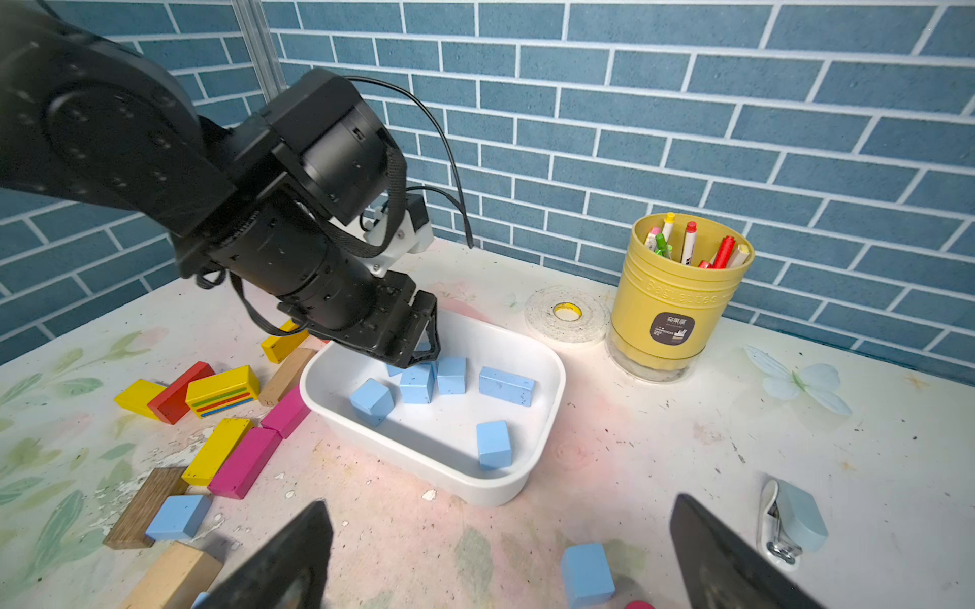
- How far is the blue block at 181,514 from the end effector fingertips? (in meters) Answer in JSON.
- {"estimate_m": 0.352}
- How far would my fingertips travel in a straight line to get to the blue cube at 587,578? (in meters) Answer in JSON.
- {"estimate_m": 0.215}
